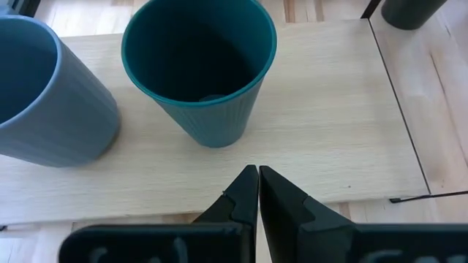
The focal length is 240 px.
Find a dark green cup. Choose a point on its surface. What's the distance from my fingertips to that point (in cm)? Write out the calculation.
Where the fingertips would meet: at (258, 175), depth ≈ 11.0 cm
Dark green cup: at (199, 69), depth ≈ 19.4 cm
Ahead = object depth - fingertip depth = 19.4 - 11.0 = 8.4 cm
Right of the fingertips ≈ -4.0 cm
Down from the fingertips ≈ -7.2 cm
Total distance = sqrt(ahead^2 + right^2 + down^2) = sqrt(8.4^2 + (-4.0)^2 + (-7.2)^2) = 11.8 cm
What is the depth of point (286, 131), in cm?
22.2
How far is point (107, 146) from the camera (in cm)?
21.7
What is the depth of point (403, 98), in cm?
28.2
